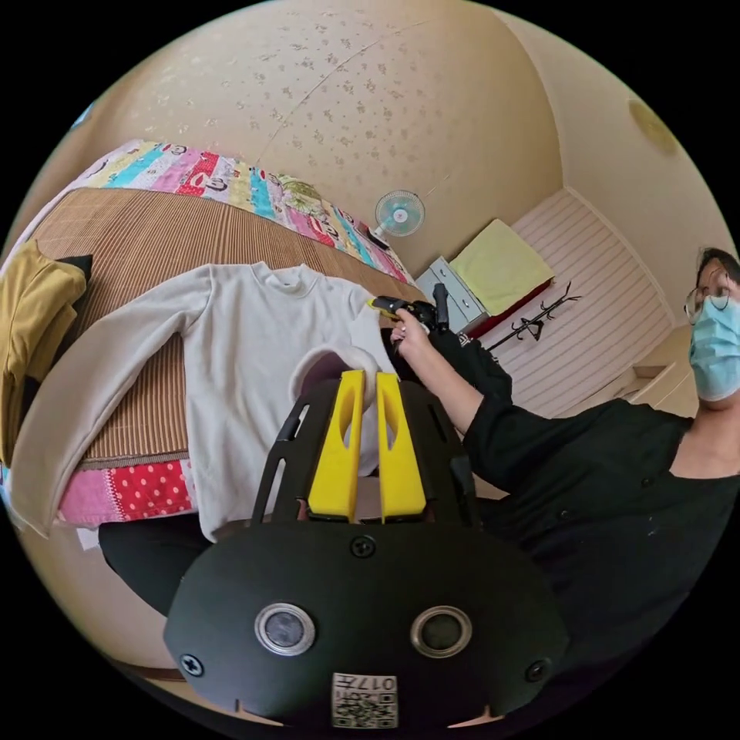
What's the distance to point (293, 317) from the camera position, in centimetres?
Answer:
52.6 centimetres
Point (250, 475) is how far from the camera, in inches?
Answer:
11.3 inches
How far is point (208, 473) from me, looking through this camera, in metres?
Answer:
0.241 metres
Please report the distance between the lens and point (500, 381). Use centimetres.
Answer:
84.2 centimetres
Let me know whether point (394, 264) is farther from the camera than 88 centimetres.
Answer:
Yes
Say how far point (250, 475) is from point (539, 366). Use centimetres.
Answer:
297.4 centimetres
